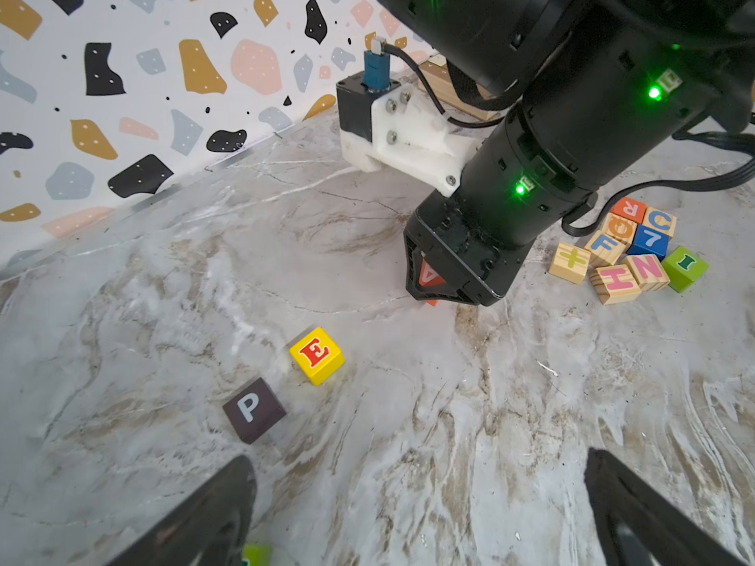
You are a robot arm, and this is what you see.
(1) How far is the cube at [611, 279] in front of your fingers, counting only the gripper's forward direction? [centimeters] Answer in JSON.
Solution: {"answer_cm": 20.3}
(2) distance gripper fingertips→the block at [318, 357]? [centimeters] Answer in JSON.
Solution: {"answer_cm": 16.8}
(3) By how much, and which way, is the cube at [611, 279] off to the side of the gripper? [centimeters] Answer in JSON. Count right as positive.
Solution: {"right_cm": 16.8}
